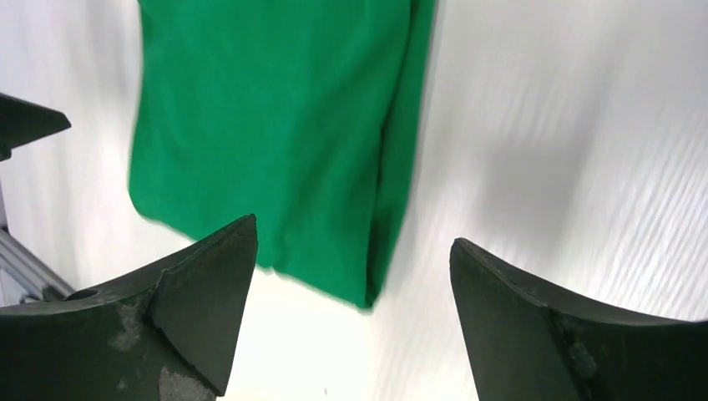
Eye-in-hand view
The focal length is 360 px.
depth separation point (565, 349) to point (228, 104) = 0.174 m
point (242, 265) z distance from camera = 0.135 m
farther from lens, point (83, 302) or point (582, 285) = point (582, 285)
